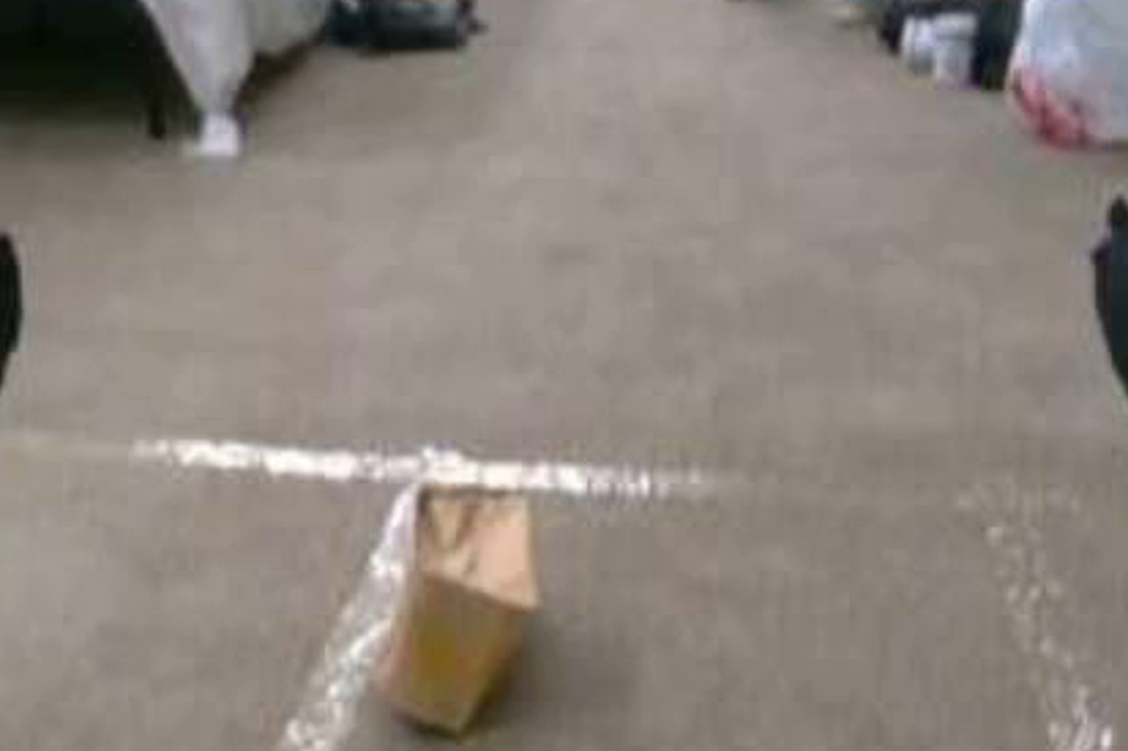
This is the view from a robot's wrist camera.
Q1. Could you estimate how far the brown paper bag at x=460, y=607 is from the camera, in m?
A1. Close to 0.910 metres.

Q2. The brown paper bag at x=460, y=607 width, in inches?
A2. Maybe 3.7 inches.

